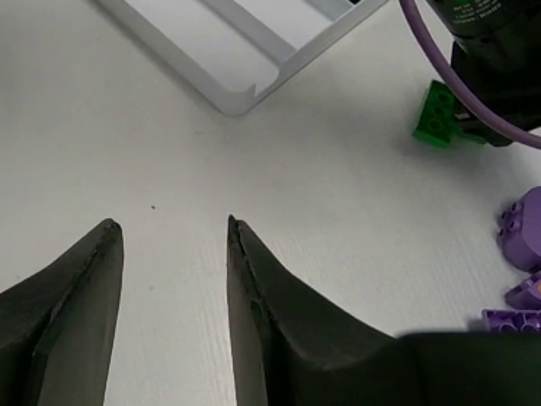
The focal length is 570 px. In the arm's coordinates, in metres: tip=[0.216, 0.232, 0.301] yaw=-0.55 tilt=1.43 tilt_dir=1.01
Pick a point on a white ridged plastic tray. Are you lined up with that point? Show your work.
White ridged plastic tray: at (229, 9)
Spot straight below the gripper: (166, 405)
Gap right in the image ≈ 0.049 m
Gap up in the image ≈ 0.354 m
Image right, in the arm's axes = (cos(yaw), sin(yaw)) = (cos(-0.55), sin(-0.55)) = (0.853, -0.523)
Image up, in the arm's axes = (-sin(yaw), cos(yaw)) = (0.523, 0.853)
Move = gap right × image right + gap up × image up = 0.049 × (0.853, -0.523) + 0.354 × (0.523, 0.853) = (0.227, 0.276) m
Goal = tip + move = (0.216, 0.232) + (0.227, 0.276) = (0.443, 0.508) m
Distance to move = √(0.227² + 0.276²) = 0.357 m
Lined up (within 0.02 m)? 0.357 ≥ 0.02, so no
